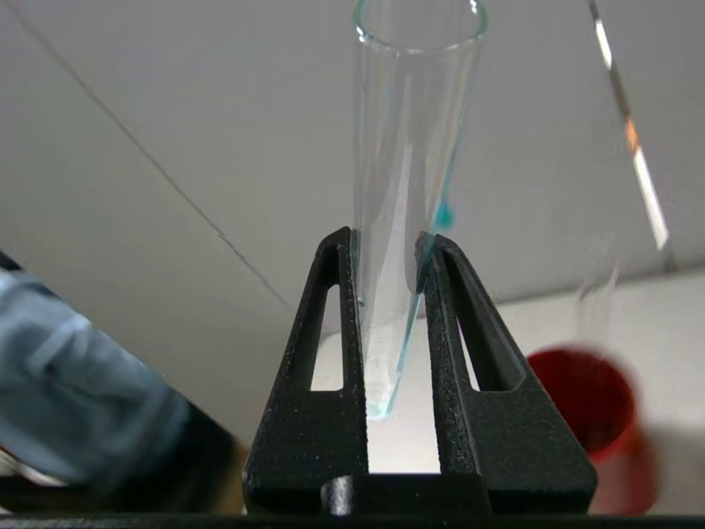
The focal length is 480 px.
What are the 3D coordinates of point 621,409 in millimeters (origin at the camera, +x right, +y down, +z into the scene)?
(163, 88, 288)

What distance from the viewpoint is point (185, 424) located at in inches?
40.29

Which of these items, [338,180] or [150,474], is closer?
[338,180]

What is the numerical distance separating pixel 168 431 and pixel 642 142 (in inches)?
39.06

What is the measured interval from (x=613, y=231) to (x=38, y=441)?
0.993m

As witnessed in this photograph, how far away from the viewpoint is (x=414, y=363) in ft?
1.654

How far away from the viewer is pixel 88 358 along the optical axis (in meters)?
0.903

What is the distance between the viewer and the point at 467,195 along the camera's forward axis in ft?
1.388

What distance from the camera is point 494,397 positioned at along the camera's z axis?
0.262 feet

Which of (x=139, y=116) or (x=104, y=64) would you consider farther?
(x=139, y=116)

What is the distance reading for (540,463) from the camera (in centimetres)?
6.9

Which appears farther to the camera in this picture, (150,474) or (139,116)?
(150,474)

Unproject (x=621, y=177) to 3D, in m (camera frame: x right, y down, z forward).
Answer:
(0.211, -0.068, 0.371)

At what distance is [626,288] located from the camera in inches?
16.79

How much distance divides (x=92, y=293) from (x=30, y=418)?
0.311 m

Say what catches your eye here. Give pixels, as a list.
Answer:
- clear glass tube (410, 148)

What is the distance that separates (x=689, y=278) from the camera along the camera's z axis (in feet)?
1.310

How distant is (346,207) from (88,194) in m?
0.335
